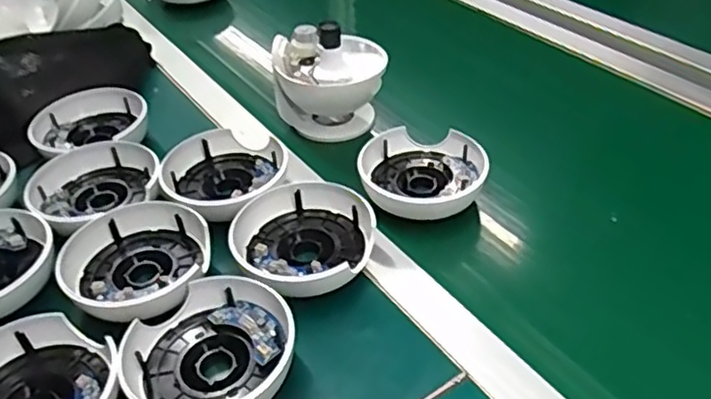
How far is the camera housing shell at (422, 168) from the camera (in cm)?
61.3
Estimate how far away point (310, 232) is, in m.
0.521
